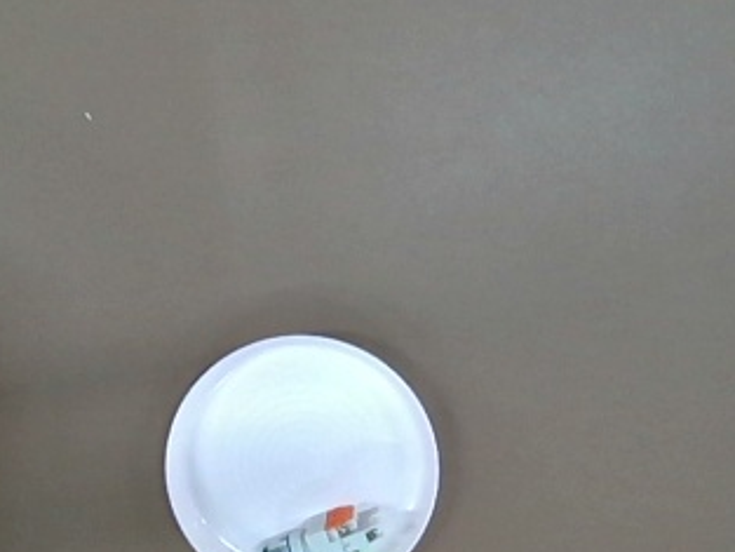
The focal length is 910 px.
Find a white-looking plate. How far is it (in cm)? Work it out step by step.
Pixel: (299, 426)
Endpoints: (165, 468), (437, 468)
Span in the image = 437 − 165 = 272 px
Actual span ≈ 18.4 cm
Depth = focal length × actual span ÷ span in the image = 910 × 18.4 ÷ 272 = 61.6 cm
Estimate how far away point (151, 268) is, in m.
0.618
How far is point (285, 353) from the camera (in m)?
0.607
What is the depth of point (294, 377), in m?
0.612
